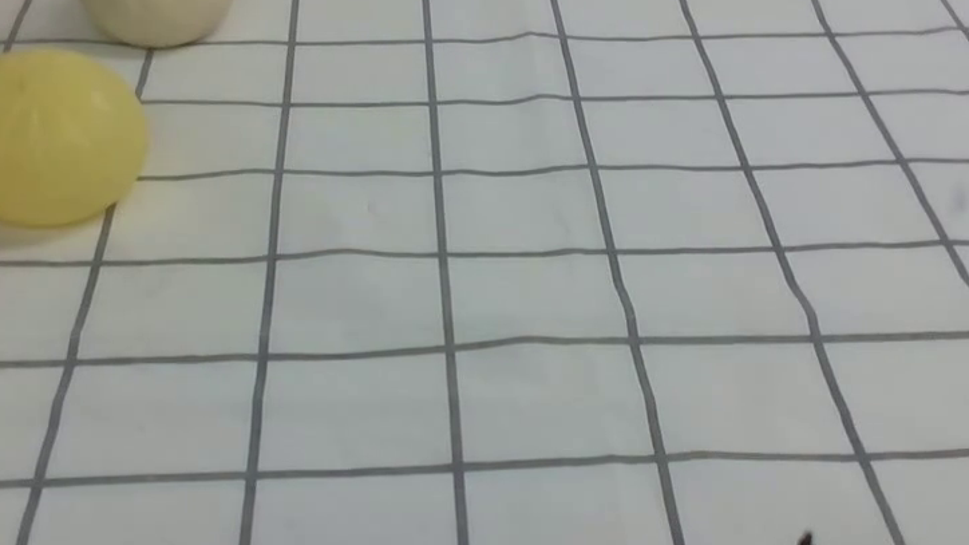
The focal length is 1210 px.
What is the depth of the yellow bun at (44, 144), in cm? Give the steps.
Physical size ≈ 4.8 cm
Opposite edges: (44, 50), (44, 225)
Apparent size = 225 − 50 = 175 px
Depth = focal length × physical size ÷ apparent size = 1210 × 4.8 ÷ 175 = 33.2 cm
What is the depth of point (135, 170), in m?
0.348
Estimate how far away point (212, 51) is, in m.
0.417
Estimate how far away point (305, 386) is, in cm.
30.0
